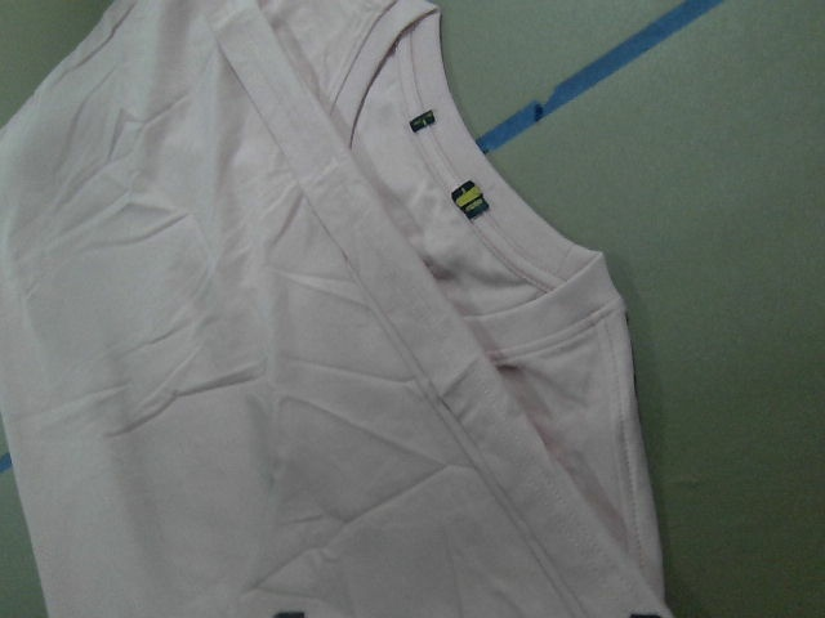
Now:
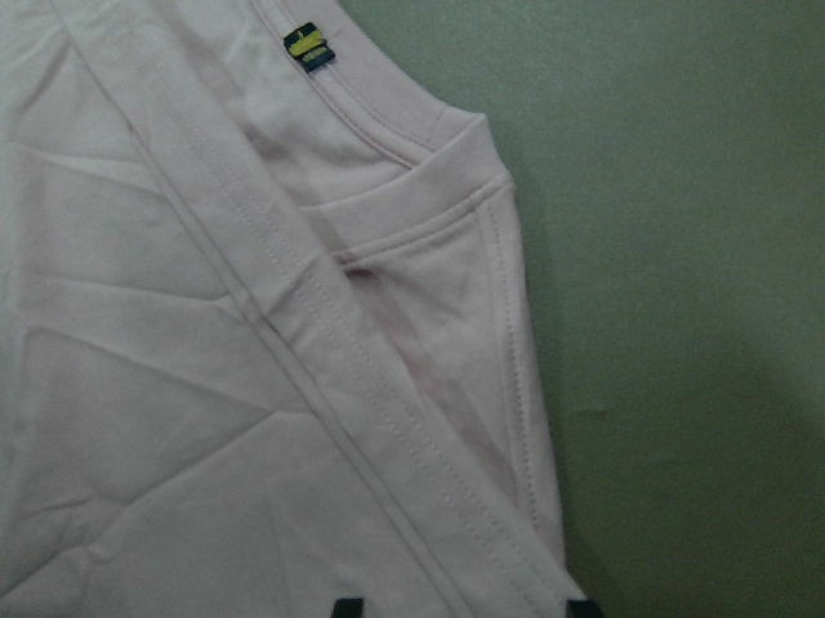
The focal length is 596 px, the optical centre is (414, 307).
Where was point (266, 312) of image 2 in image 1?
[441, 394]
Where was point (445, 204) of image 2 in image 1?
[572, 319]
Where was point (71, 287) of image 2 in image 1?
[308, 369]
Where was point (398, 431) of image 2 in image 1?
[537, 488]
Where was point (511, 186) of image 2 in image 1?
[622, 308]
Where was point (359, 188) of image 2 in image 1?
[507, 305]
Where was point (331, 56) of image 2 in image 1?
[486, 206]
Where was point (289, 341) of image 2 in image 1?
[458, 416]
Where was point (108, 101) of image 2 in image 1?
[330, 236]
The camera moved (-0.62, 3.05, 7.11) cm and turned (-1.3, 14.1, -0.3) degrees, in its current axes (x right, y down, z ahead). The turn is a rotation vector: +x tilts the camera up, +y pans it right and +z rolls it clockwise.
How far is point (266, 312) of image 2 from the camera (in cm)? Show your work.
In image 1: (441, 394)
Lens distortion: small
Without the rotation = (441, 394) rotated by (1.3, -14.1, 0.3) degrees = (292, 381)
Parallax in y = 381 - 312 = 69 px
Pixels from centre = 381 - 307 = 74 px
Depth = (focal length · move down - pixels from centre · move ahead) / parallax = (596 · 3.05 - 74 · 7.11) / 69 = (1817.8 - 526.14) / 69 = 1291.66 / 69 = 18.7 cm
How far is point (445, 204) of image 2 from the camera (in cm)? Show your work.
In image 1: (572, 319)
Lens distortion: small
Without the rotation = (572, 319) rotated by (1.3, -14.1, 0.3) degrees = (422, 306)
Parallax in y = 306 - 204 = 102 px
Pixels from centre = 306 - 307 = -1 px
Depth = (focal length · move down - pixels from centre · move ahead) / parallax = (596 · 3.05 - (-1) · 7.11) / 102 = (1817.8 - (-7.11)) / 102 = 1824.91 / 102 = 17.9 cm
